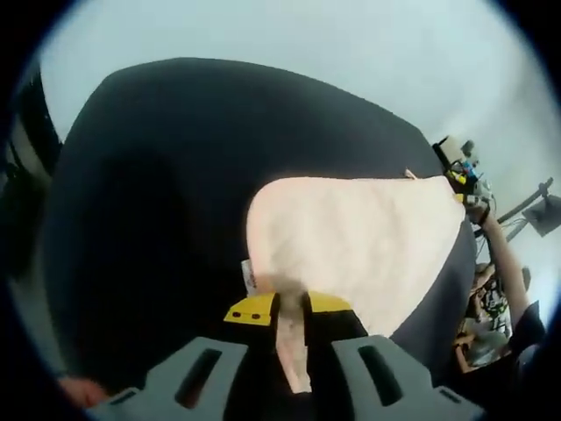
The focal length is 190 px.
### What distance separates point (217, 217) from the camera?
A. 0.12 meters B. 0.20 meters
A

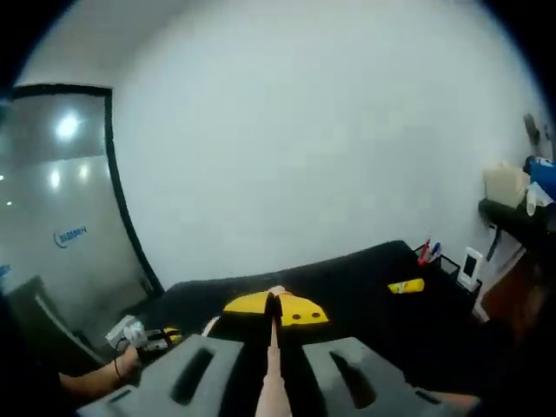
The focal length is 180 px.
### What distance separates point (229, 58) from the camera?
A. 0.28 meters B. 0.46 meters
B

